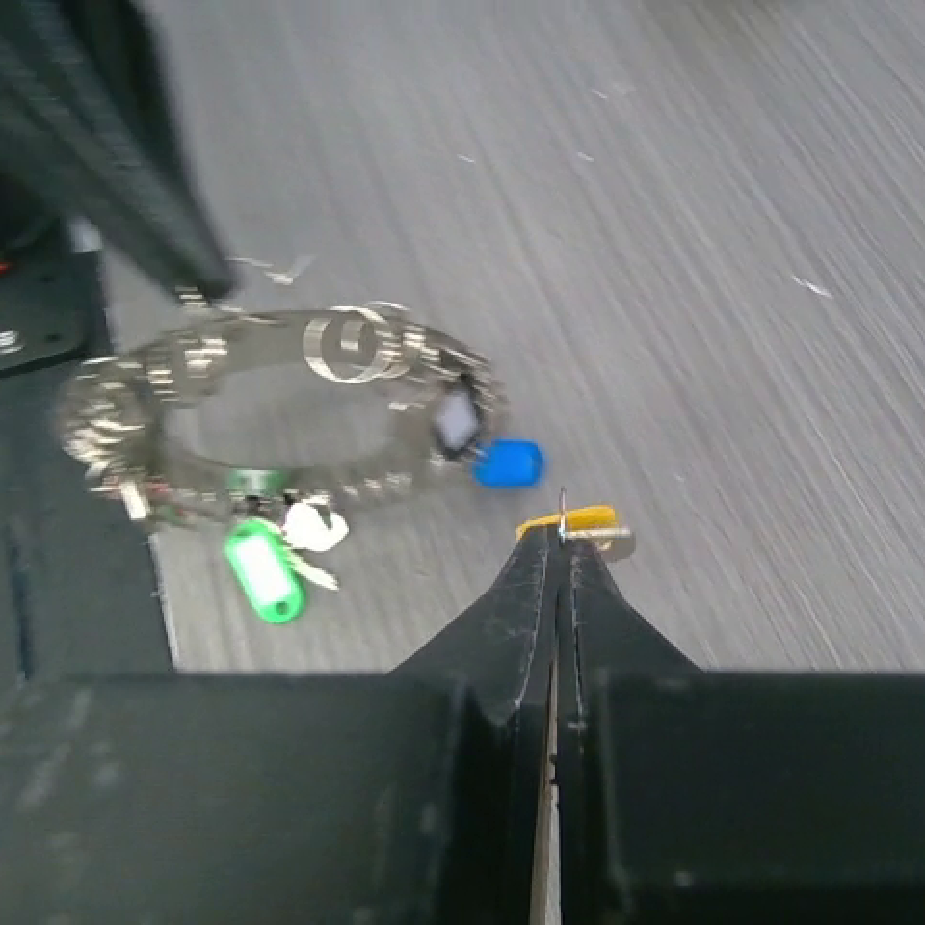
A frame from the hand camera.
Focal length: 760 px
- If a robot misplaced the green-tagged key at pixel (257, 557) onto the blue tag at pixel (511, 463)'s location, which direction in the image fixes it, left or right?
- left
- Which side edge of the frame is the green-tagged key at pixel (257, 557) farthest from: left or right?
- right
